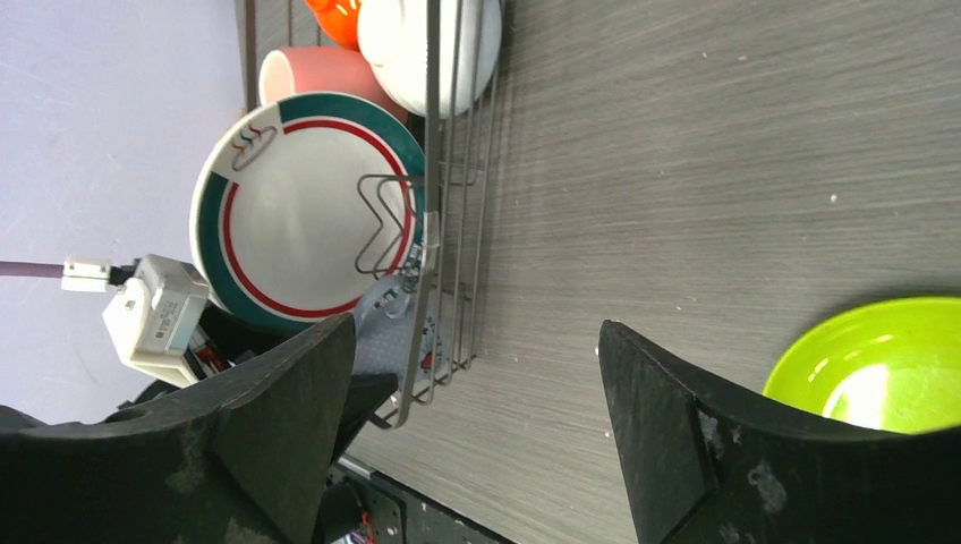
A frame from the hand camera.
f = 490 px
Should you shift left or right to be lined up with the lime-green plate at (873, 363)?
Should be right.
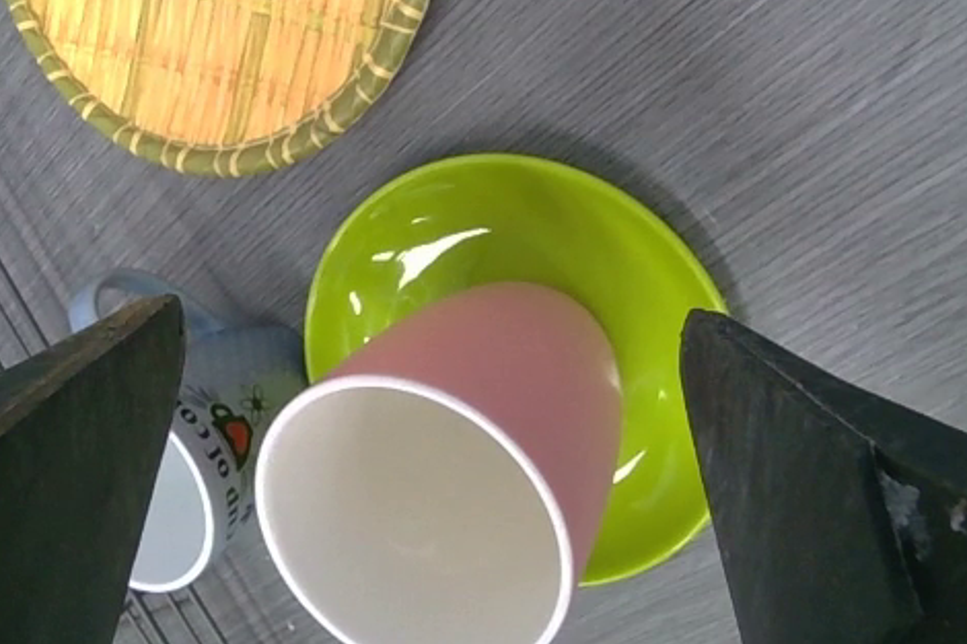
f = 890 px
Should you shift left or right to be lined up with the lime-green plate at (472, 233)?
Should be right.
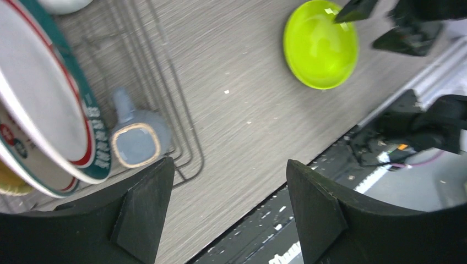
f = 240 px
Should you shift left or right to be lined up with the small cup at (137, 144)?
Should be left.
